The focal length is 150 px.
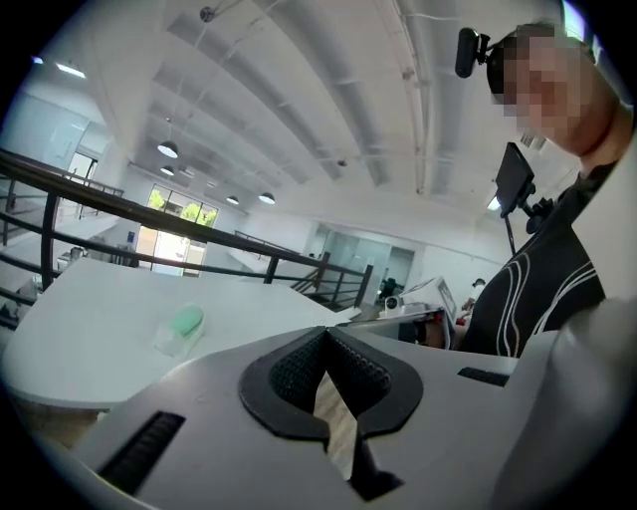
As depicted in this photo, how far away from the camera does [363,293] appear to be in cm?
452.8

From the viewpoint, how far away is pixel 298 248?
20.775 ft

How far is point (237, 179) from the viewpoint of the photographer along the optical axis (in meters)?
6.65

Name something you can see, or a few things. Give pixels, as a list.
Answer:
- soap (187, 321)

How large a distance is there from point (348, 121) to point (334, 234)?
18.265 ft

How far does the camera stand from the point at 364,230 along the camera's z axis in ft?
16.45

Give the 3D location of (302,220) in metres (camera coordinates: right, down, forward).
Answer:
(-0.831, -1.466, 6.350)

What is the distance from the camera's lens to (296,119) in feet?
10.17

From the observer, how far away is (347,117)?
2.47 m

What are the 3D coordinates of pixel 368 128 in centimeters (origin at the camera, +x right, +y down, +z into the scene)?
(107.4, -285.6, 274.7)

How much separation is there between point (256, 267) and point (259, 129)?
590.2 centimetres

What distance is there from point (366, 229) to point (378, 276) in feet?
8.69

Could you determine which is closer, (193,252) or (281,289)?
(281,289)

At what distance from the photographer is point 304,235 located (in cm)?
624.9

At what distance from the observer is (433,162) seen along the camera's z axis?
2573 millimetres

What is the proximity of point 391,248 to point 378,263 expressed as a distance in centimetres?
90.9

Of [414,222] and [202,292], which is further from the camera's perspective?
[414,222]

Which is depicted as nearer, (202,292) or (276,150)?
(202,292)
